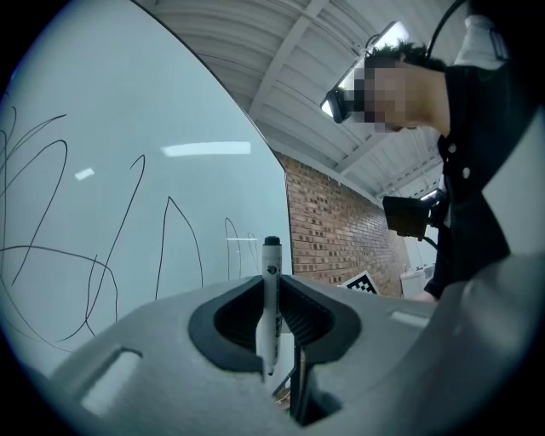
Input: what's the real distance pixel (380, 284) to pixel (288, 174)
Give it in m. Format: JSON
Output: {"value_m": 2.208}
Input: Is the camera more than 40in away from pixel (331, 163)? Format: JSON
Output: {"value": true}
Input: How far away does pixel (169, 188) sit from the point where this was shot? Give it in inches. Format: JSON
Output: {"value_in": 5.5}
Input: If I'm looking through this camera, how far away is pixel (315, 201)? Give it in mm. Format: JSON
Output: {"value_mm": 1447}
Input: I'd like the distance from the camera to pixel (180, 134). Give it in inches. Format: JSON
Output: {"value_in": 6.5}
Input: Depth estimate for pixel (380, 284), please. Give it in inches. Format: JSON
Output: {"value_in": 61.6}
